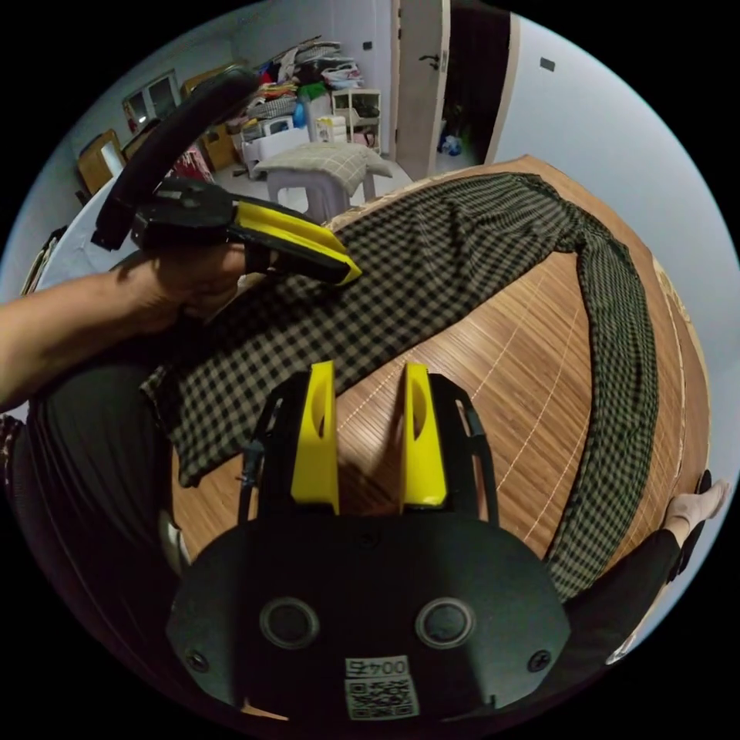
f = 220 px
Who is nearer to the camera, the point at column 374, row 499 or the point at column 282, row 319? The point at column 374, row 499.
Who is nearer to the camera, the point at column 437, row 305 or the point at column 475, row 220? The point at column 437, row 305.
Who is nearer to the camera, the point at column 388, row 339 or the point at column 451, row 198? The point at column 388, row 339.
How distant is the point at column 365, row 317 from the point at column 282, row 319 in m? 0.084 metres.
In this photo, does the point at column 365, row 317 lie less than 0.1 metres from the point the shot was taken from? No.
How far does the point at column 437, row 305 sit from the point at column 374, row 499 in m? 0.187 metres.
